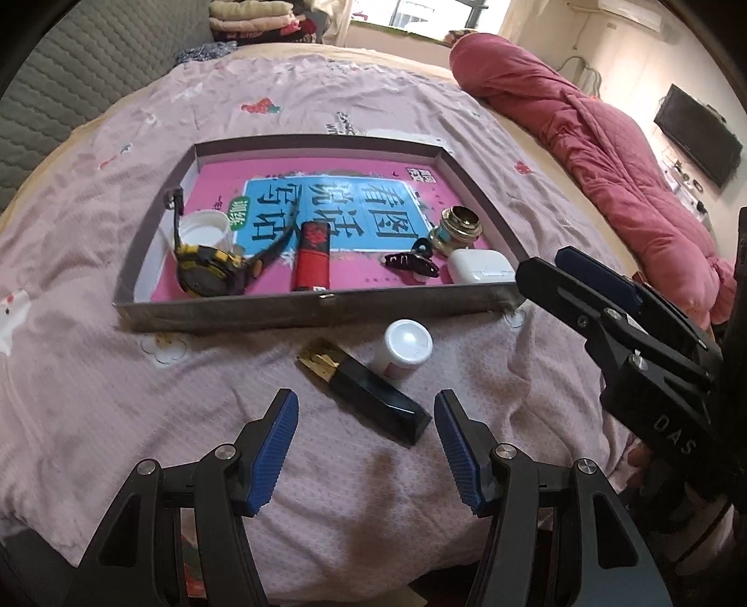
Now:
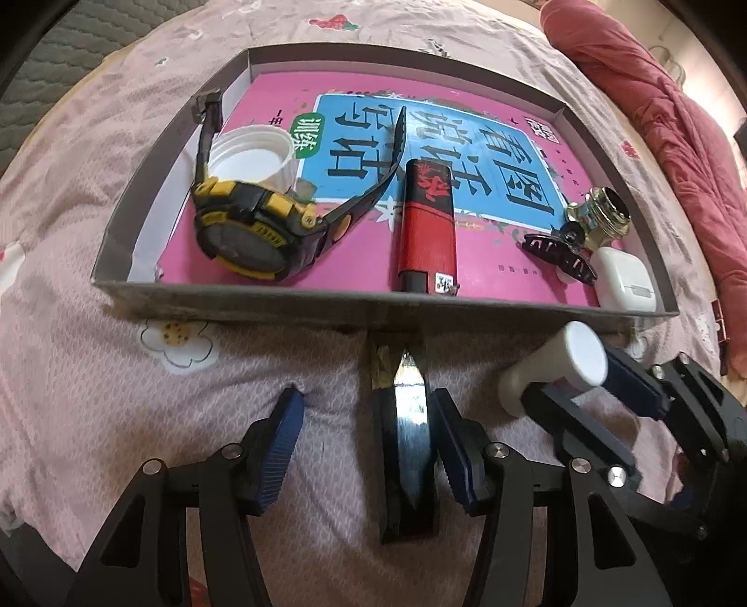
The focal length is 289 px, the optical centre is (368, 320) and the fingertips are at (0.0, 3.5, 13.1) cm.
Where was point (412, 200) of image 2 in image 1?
[301, 248]
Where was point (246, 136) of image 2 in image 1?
[199, 217]
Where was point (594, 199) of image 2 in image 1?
[445, 218]
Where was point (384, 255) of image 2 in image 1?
[287, 282]
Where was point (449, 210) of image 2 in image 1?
[326, 250]
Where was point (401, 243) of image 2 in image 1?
[295, 274]
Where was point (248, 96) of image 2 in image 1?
[198, 184]
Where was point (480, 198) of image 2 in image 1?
[354, 238]
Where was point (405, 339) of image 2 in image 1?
[307, 331]
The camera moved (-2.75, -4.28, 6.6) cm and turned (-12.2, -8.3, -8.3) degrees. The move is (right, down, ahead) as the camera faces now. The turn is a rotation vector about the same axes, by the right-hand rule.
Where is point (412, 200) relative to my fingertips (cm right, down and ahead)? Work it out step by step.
In image 1: (301, 248)
Lens distortion: too large to triangulate
Estimated depth ≈ 11.6 cm
Right of the camera ≈ 1.9 cm
Down from the camera ≈ -5.2 cm
Offset = (right, down, depth) − fingertips = (1.9, -5.2, 11.6) − (0.0, 3.5, 13.1) = (1.9, -8.7, -1.5) cm
Would closing now pinch that exact spot? no
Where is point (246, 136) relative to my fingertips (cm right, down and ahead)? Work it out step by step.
In image 1: (199, 217)
Lens distortion: too large to triangulate
Estimated depth ≈ 11.6 cm
Right of the camera ≈ -6.2 cm
Down from the camera ≈ -9.4 cm
Offset = (right, down, depth) − fingertips = (-6.2, -9.4, 11.6) − (0.0, 3.5, 13.1) = (-6.2, -12.9, -1.5) cm
Would closing now pinch that exact spot? no
